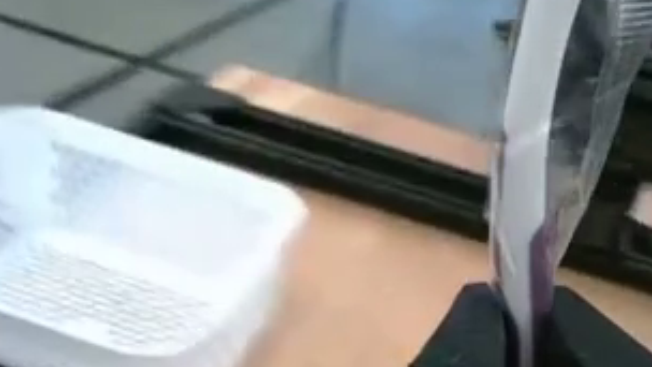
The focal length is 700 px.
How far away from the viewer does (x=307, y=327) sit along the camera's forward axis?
436 mm

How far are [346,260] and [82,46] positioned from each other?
2584 mm

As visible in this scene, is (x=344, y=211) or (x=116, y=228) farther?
(x=344, y=211)

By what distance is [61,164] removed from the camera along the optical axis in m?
0.457

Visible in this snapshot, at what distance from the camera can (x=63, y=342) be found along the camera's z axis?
30.2cm

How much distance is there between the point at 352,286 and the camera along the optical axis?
475 mm

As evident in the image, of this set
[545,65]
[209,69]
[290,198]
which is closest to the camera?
[545,65]

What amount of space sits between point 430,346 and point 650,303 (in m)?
0.478

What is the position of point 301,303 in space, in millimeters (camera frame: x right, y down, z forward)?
(-14, 77, 456)

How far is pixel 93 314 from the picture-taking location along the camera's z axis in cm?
42.5

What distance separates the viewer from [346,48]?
3.133m

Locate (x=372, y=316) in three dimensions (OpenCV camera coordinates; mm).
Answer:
(31, 86, 452)

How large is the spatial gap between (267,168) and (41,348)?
0.961 ft

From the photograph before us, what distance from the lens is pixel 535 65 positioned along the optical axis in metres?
0.087

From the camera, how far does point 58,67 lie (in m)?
2.667

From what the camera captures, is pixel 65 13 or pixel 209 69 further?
pixel 65 13

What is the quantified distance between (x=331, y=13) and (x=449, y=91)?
917 mm

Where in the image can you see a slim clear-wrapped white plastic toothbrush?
(565, 97)
